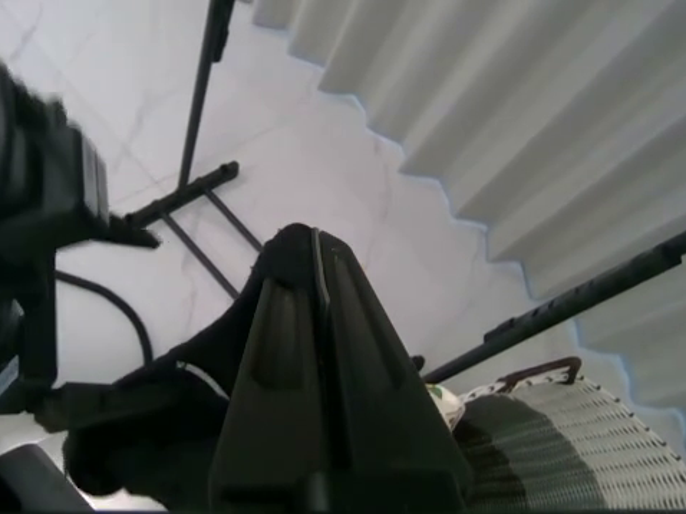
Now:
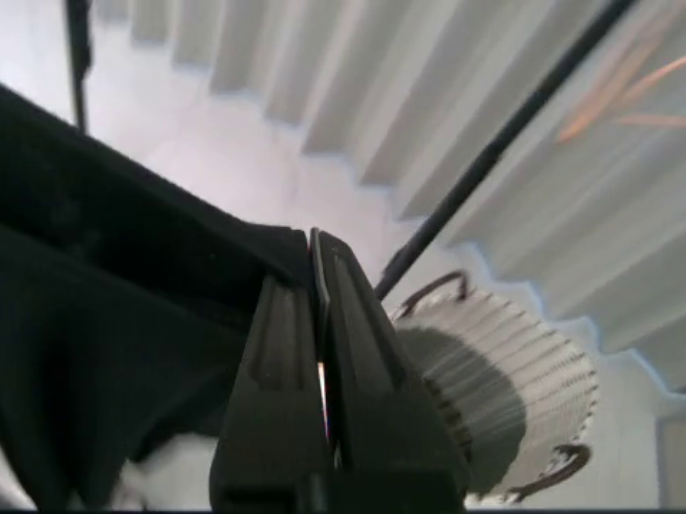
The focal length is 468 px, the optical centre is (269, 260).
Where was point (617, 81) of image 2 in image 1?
out of view
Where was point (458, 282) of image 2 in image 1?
[567, 368]
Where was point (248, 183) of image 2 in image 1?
[341, 193]
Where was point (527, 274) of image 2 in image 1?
[620, 351]
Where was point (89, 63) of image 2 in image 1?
[221, 55]
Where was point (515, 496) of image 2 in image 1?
out of view
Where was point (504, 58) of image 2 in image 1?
[661, 118]
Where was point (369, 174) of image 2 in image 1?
[467, 209]
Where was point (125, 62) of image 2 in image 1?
[240, 45]
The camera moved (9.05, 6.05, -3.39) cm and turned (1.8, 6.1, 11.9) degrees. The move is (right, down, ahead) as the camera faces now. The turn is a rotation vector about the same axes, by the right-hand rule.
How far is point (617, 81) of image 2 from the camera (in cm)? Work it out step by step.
Same point in image 1: out of view, so can't triangulate
Estimated depth ≈ 104.4 cm
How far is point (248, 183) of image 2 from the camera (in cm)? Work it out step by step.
Same point in image 1: (341, 193)
Lens distortion: small
Corrected for the turn = (341, 193) rotated by (-1.8, -6.1, -11.9) degrees = (277, 200)
Disparity in x = 277 − 248 = 29 px
Pixels from centre = 277 − 269 = 8 px
Depth = (focal length × move right − pixels from centre × move ahead) ÷ disparity = (468 × 9.05 − 8 × (-3.39)) ÷ 29 = (4235.4 − (-27.12)) ÷ 29 = 4262.52 ÷ 29 = 147.0 cm
